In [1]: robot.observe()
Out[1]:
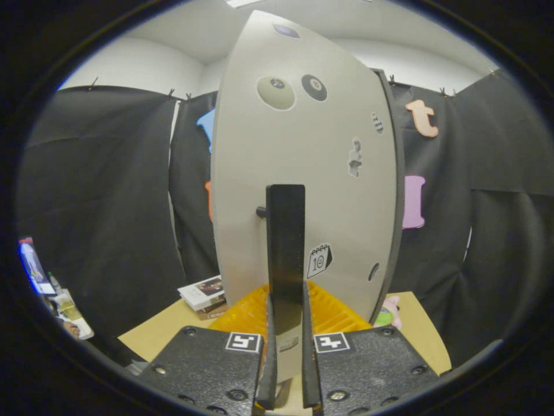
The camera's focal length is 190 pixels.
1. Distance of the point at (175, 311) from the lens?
605 millimeters.
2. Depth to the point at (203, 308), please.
592 millimeters.
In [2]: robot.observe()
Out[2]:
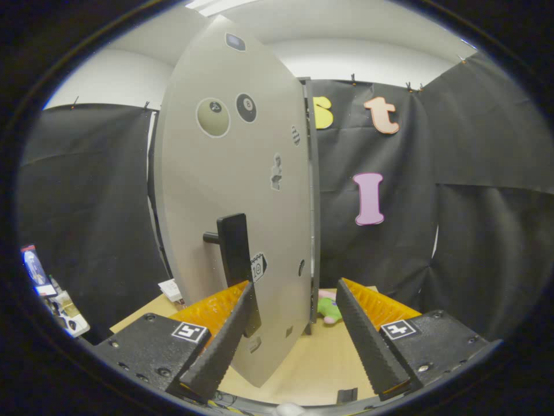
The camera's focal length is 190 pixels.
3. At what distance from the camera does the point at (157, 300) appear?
684 millimeters.
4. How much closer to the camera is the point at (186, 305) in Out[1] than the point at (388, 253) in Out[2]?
114 millimeters.
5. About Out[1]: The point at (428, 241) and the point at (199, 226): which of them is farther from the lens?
The point at (199, 226).
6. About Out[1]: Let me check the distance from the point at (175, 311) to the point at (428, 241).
1235 millimeters.
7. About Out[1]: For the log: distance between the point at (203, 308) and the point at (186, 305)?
159 millimeters.
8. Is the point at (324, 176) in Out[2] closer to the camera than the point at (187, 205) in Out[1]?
Yes.
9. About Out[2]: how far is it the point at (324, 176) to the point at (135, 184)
1090 millimeters.
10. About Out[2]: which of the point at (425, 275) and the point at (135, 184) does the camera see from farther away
The point at (135, 184).
